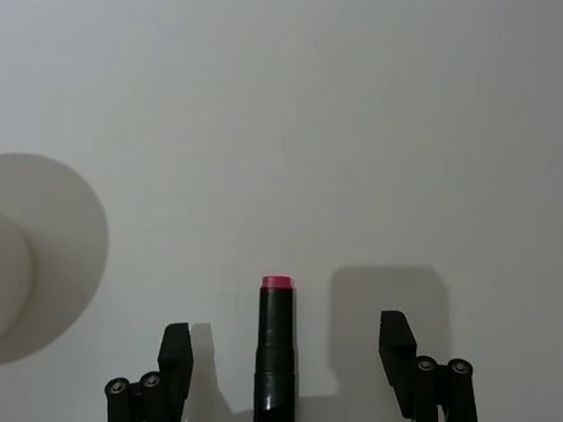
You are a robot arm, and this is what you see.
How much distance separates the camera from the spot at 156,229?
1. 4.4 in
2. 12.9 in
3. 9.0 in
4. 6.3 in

3.

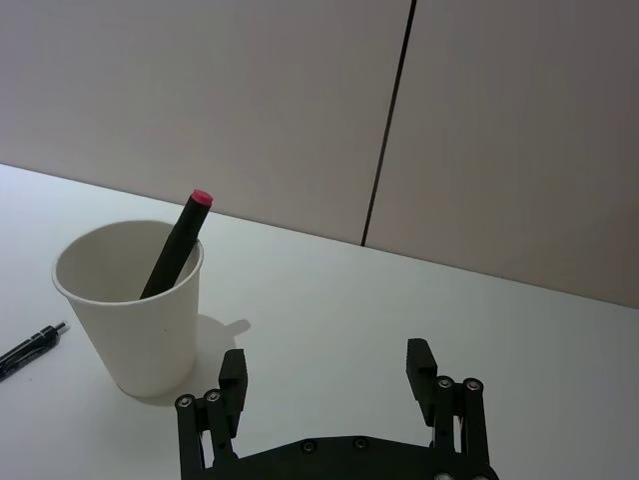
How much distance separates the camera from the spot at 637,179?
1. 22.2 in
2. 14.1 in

2.

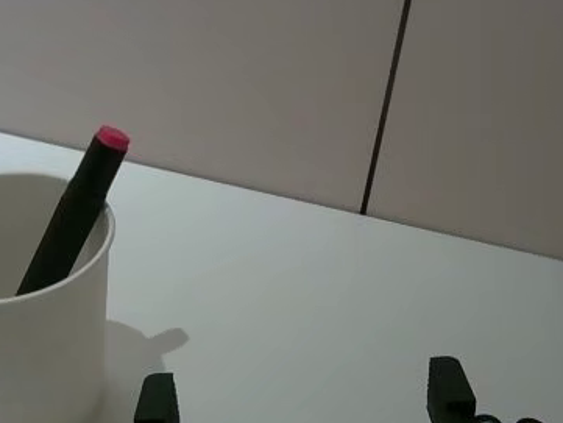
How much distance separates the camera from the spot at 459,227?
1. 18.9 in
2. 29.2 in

1.

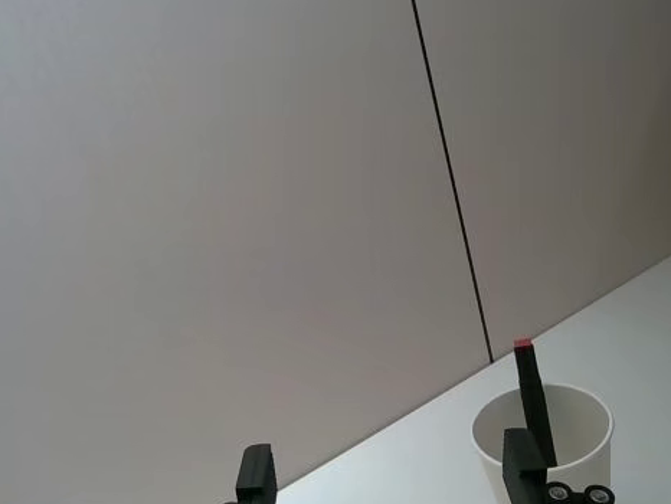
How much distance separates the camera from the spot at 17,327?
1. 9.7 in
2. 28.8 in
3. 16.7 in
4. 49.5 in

3.

